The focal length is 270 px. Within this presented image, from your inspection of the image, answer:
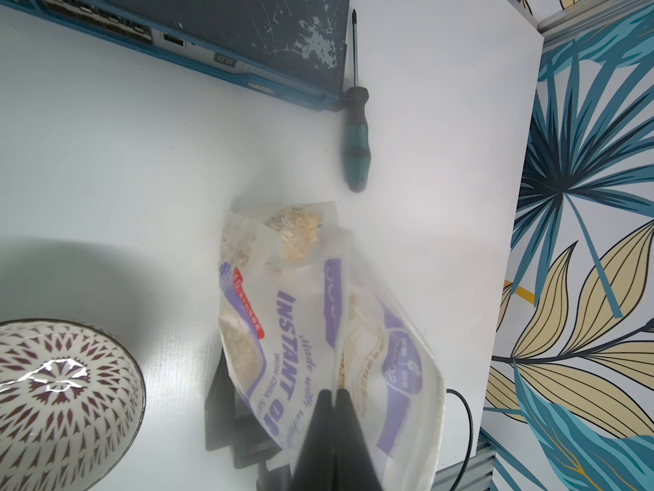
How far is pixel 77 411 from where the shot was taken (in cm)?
20.7

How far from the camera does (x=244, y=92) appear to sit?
0.255 m

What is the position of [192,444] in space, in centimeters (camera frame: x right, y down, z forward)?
(-12.7, 17.7, 26.3)

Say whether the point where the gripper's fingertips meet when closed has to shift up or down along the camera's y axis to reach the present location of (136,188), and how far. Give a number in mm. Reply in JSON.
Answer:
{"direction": "up", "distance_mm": 93}

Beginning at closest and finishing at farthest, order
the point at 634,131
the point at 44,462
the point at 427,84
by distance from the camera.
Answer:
the point at 44,462
the point at 427,84
the point at 634,131

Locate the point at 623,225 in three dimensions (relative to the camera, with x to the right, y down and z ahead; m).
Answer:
(0.435, -0.028, 0.392)

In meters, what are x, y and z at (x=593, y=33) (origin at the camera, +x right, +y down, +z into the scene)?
(0.445, -0.331, 0.446)

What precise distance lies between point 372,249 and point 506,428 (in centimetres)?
45.4

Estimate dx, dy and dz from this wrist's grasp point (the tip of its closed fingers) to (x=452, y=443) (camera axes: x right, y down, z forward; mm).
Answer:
(211, 263, 365)

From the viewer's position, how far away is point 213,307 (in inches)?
10.21

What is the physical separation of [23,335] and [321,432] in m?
0.226

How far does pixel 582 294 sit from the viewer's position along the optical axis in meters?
0.426

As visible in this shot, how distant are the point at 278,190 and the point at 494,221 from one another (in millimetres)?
375

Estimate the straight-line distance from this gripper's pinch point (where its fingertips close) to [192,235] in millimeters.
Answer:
201

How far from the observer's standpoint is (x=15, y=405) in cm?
19.1

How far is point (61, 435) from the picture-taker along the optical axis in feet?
0.656

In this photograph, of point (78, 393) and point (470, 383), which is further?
point (470, 383)

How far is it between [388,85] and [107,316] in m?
0.357

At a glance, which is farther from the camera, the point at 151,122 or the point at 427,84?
the point at 427,84

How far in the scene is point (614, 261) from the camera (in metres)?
0.397

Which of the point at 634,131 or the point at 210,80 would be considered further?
the point at 634,131

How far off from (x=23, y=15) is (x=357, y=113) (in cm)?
25.6

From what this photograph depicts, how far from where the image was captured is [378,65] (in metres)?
0.318

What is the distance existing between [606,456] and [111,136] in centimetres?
69.4

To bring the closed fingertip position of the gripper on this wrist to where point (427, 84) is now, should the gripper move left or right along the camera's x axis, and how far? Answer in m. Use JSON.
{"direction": "right", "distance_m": 0.131}

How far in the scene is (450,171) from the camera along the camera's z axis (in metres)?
0.392

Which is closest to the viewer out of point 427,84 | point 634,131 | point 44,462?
point 44,462
